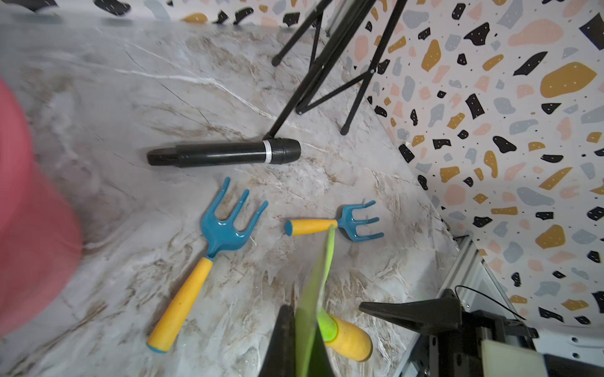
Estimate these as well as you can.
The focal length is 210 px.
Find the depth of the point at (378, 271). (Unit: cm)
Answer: Approximately 42.5 cm.
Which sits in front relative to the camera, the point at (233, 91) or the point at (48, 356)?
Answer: Going with the point at (48, 356).
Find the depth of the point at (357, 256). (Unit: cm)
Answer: It's 41.3 cm away.
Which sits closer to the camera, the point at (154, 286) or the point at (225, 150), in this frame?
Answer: The point at (154, 286) is nearer.
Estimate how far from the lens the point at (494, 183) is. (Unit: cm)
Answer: I'd estimate 54.6 cm.
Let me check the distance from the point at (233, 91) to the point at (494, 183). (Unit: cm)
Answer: It comes to 66.5 cm.
